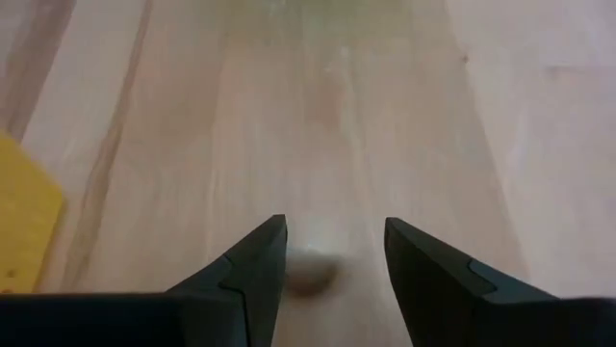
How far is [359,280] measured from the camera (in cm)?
13.1

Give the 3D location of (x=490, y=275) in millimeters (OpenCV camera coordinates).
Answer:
(39, 22, 67)

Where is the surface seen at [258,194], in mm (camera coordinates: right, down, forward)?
(-24, 9, 146)

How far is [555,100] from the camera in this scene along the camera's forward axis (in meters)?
0.173

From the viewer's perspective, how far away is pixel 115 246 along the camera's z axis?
134mm

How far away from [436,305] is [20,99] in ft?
0.705

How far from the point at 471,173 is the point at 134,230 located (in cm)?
16.0

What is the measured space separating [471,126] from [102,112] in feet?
0.636

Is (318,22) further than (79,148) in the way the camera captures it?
Yes

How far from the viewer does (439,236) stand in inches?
5.52

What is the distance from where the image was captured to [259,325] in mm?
70

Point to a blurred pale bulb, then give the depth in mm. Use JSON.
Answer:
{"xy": [310, 271], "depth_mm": 133}

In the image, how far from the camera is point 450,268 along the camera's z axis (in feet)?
0.228

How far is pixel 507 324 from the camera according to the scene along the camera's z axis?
5.1 centimetres

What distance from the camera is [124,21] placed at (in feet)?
0.615

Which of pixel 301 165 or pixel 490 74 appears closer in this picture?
pixel 301 165

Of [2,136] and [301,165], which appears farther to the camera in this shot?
[301,165]

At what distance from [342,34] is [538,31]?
4.92 inches
